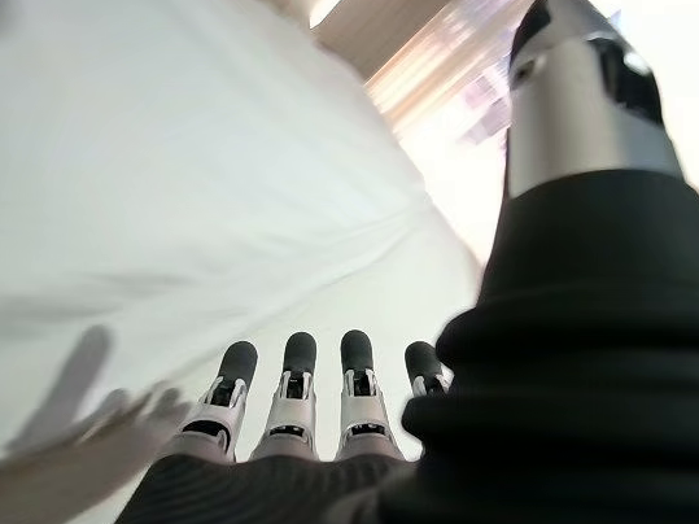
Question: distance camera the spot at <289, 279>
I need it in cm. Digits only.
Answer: 32.2

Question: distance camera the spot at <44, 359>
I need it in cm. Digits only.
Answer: 17.2

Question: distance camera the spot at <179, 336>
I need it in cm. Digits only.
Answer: 22.5

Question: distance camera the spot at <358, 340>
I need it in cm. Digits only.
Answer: 14.1

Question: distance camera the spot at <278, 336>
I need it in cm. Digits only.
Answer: 27.8

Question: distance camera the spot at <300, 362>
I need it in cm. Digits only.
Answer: 12.4

